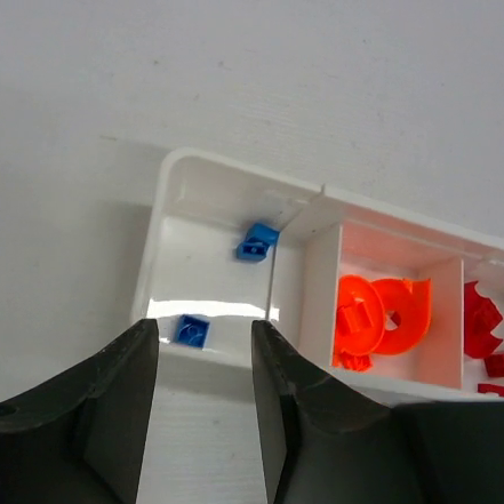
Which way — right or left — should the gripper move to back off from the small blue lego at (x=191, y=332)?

right

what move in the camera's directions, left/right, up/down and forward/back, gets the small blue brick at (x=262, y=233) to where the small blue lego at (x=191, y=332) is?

left: 4.1 cm, down: 5.6 cm, back: 1.5 cm

